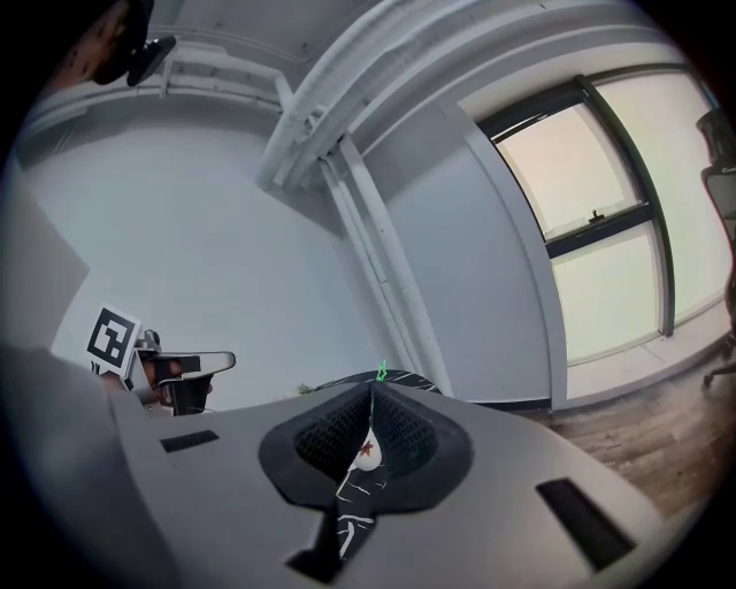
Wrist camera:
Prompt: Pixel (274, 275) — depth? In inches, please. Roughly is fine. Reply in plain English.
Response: Relative to the camera, pixel (274, 275) sits at a depth of 36 inches.

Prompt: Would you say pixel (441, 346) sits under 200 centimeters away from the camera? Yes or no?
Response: yes

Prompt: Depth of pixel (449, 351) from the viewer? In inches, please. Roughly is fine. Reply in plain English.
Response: From the viewpoint of this photo, pixel (449, 351) is 42 inches away.

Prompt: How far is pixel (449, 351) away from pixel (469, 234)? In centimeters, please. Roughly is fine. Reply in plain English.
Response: A straight line from pixel (449, 351) to pixel (469, 234) would be 74 centimeters long.

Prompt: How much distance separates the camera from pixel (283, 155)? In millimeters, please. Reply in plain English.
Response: The distance from the camera to pixel (283, 155) is 834 millimeters.

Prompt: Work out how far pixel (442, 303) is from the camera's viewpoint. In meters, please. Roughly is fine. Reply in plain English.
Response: Looking through the camera, pixel (442, 303) is about 1.01 meters away.

